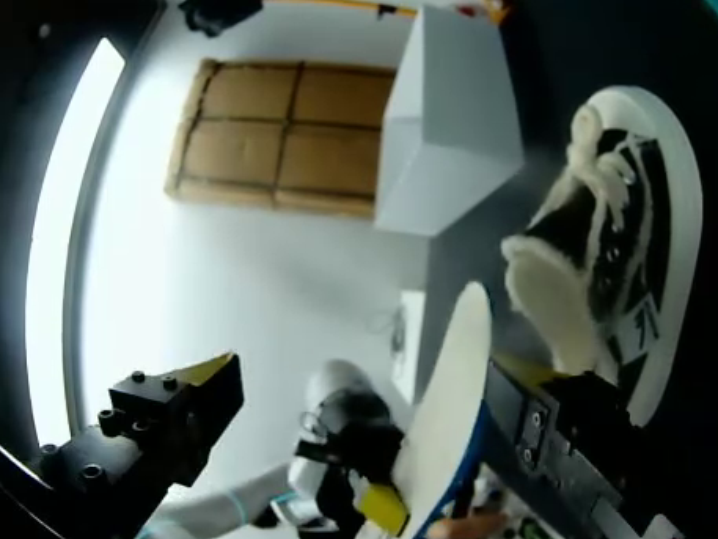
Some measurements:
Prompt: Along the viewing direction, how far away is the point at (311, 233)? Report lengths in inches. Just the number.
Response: 61.6

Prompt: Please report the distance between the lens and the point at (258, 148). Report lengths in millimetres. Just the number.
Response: 1465

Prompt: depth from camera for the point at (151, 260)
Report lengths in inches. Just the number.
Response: 59.4

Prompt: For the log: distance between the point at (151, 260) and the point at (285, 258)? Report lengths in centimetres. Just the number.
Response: 73.9

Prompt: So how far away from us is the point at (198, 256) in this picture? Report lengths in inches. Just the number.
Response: 60.1

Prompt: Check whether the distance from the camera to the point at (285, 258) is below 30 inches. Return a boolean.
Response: false

